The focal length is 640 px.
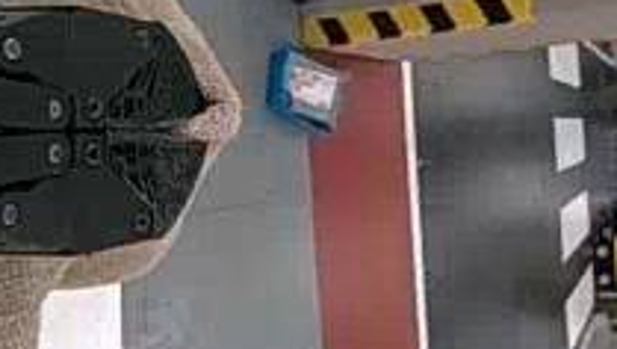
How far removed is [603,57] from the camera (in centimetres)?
995.0

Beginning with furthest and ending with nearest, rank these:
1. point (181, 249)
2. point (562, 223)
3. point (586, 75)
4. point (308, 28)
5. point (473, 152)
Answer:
1. point (586, 75)
2. point (562, 223)
3. point (473, 152)
4. point (308, 28)
5. point (181, 249)

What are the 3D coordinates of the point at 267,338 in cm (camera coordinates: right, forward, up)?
(-11.4, 202.9, -49.6)

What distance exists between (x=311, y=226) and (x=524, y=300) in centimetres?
310.6

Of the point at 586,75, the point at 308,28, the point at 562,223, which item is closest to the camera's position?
the point at 308,28

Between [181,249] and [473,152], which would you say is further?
[473,152]

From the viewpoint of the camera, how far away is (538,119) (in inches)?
215.96

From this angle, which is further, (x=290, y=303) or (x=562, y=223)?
(x=562, y=223)

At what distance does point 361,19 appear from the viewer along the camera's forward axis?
211.7cm

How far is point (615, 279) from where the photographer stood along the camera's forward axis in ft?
26.55

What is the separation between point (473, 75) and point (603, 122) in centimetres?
659.6

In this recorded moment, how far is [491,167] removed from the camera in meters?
4.15

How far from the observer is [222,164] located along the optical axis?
1868 mm

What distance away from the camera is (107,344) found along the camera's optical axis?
516mm

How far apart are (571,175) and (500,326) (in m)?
3.31

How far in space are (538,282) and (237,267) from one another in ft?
12.99

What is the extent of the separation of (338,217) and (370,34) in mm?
695

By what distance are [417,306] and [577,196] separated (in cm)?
478.2

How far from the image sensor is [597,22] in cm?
198.5

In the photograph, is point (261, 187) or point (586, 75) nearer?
point (261, 187)

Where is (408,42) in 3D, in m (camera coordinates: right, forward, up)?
(0.383, 2.379, 0.499)

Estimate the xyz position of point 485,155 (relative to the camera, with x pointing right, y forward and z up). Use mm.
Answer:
(1162, 4072, 123)

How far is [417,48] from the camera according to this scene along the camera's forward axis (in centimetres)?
248.8
